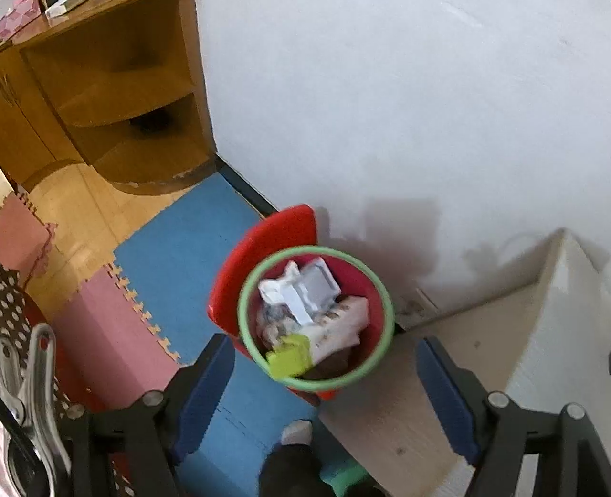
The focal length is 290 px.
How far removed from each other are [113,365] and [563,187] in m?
1.151

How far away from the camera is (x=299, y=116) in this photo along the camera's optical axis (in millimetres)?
485

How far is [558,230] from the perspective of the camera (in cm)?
25.4

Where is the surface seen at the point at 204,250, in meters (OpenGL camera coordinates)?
(-0.333, -0.003, -0.927)

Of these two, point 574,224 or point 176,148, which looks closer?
point 574,224

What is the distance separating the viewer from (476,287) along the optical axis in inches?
17.10

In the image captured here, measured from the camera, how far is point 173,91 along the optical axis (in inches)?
24.43

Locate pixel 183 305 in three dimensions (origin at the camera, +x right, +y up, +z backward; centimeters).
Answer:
(-39.0, -17.5, -85.8)

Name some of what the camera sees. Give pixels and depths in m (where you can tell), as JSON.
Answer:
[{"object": "blue mat", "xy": [178, 245], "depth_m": 0.919}, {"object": "bin", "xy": [385, 312], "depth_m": 0.455}, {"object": "desk", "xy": [479, 331]}, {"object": "pale plastic tray", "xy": [314, 291], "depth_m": 0.476}, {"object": "long carton", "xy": [340, 324], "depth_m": 0.463}]

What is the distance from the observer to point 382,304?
18.77 inches

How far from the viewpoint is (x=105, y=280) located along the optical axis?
847 mm

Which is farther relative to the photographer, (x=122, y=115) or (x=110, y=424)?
(x=122, y=115)

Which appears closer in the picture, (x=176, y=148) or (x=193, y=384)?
(x=193, y=384)

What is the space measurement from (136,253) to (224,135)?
496 millimetres

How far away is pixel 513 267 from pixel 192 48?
2.504 feet

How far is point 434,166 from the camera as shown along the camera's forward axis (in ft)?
1.158

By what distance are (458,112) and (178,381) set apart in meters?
0.347

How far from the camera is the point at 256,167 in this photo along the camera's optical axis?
763 mm
